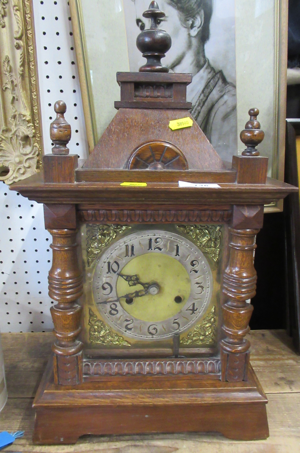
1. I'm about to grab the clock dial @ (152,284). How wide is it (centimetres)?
13.1
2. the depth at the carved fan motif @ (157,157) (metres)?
0.552
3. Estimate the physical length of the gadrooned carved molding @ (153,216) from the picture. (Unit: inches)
6.3
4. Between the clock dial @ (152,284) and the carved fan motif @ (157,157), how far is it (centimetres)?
13.9
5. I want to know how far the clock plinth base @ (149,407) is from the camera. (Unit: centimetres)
57.3
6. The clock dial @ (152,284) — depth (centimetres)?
57.8
